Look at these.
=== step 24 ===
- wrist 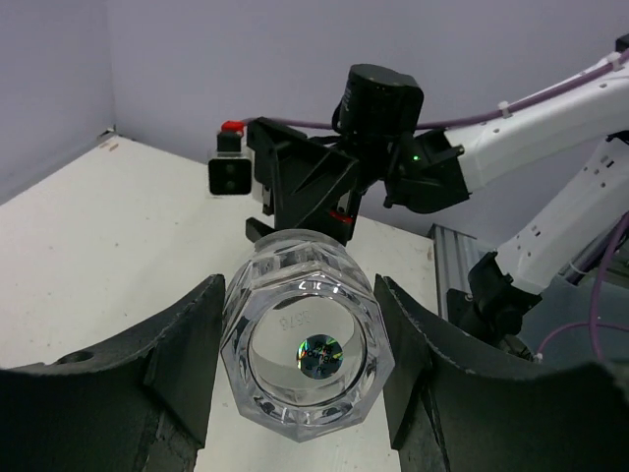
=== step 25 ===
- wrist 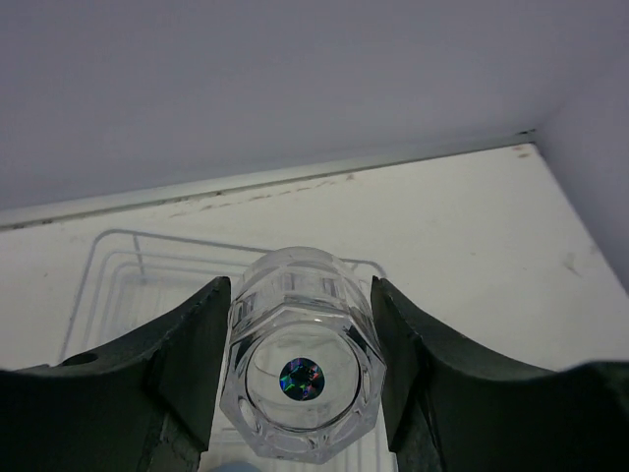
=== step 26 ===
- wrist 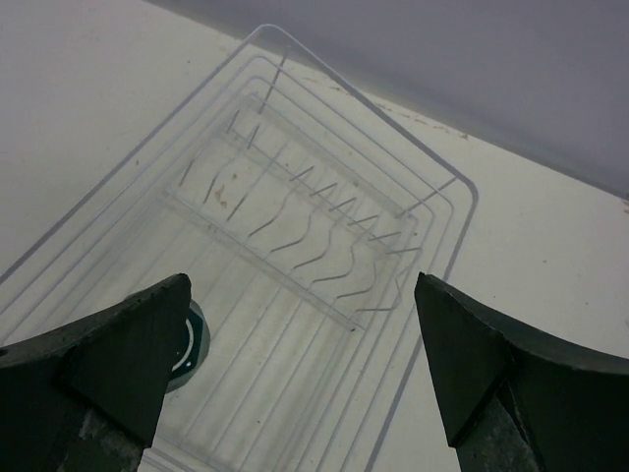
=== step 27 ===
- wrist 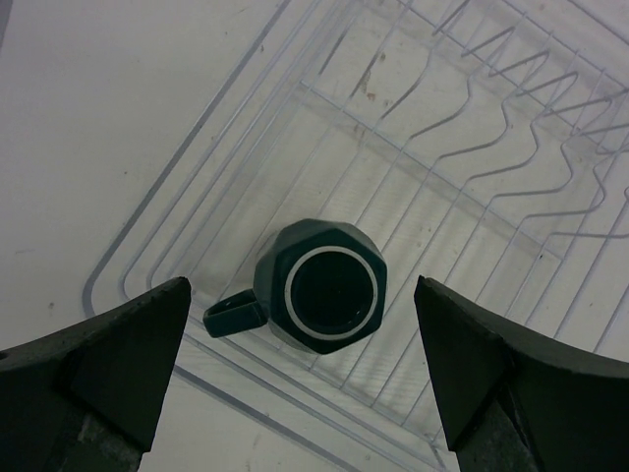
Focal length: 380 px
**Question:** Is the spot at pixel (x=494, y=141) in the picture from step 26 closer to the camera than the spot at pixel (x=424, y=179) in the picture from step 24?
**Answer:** no

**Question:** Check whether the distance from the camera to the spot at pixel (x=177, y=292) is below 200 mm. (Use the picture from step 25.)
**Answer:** no

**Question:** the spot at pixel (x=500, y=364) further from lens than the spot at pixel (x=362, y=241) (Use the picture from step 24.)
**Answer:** no

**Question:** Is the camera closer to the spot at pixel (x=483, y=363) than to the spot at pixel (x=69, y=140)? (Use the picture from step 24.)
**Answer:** yes

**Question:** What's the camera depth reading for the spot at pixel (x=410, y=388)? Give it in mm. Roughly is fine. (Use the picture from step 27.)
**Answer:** around 328 mm

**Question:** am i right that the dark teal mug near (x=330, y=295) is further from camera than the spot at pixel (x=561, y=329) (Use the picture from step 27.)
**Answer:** no

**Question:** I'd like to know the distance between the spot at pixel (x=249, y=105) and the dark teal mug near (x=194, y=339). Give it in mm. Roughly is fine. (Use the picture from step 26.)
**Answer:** around 337 mm

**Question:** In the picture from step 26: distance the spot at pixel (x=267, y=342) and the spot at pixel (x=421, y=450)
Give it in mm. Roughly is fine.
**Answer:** around 222 mm

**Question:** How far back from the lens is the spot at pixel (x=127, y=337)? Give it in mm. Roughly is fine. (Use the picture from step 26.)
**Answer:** around 99 mm

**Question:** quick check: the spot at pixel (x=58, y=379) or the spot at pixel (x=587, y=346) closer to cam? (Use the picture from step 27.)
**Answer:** the spot at pixel (x=58, y=379)

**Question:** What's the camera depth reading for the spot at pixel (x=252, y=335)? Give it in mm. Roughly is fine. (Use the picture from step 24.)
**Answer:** around 114 mm

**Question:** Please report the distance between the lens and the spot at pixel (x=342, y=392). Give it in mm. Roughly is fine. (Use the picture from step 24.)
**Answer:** around 114 mm

